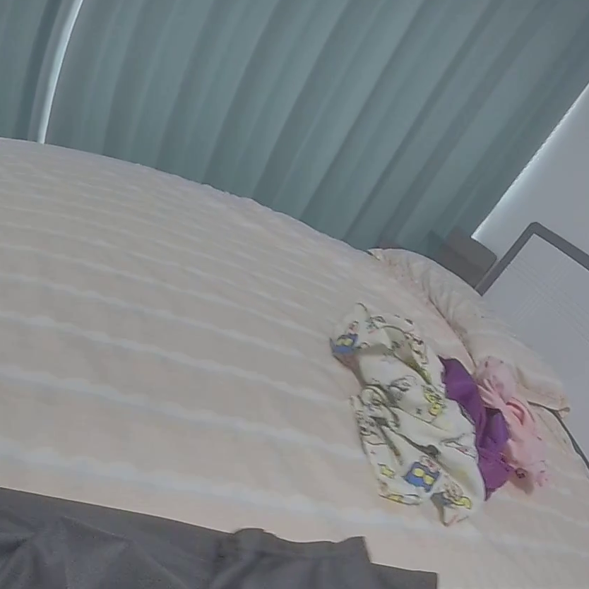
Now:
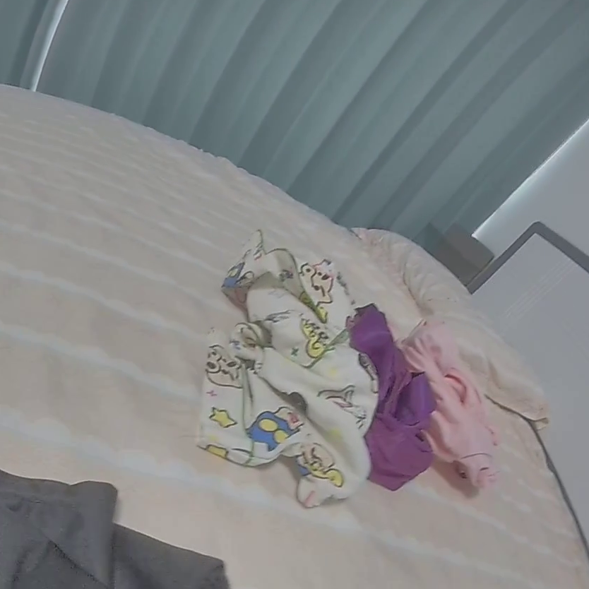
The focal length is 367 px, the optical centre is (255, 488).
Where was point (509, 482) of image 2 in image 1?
[550, 472]
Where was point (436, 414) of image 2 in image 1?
[509, 439]
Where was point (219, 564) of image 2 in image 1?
[435, 576]
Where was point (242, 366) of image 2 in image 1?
[376, 423]
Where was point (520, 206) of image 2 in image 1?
[515, 205]
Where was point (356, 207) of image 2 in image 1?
[363, 224]
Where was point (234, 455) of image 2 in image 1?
[406, 499]
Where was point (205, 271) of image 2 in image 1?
[313, 338]
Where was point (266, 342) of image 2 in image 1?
[390, 402]
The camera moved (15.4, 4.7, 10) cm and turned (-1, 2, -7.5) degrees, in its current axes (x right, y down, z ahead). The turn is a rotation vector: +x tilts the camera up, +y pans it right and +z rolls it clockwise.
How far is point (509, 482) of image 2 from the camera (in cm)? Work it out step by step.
Same point in image 1: (550, 472)
Lens distortion: too large to triangulate
Depth ~ 57.8 cm
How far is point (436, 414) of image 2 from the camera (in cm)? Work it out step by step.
Same point in image 1: (509, 439)
Lens distortion: too large to triangulate
Depth ~ 38.7 cm
